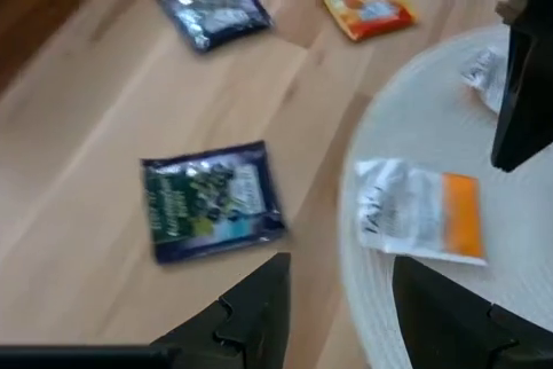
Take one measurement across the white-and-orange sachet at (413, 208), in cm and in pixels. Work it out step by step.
Actual size ≈ 7.7 cm
Endpoints: (358, 201), (480, 217)
Apparent size = √((480 − 358)² + (217 − 201)²) = 123 px
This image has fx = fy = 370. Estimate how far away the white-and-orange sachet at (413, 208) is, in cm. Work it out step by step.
Depth = focal length × actual size / apparent size = 370 × 7.7 / 123 = 23.2 cm
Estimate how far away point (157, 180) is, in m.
0.220
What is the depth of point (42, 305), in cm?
19.1
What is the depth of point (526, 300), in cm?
22.0
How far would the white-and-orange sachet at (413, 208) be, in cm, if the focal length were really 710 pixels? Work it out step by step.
Depth = focal length × actual size / apparent size = 710 × 7.7 / 123 = 44.4 cm
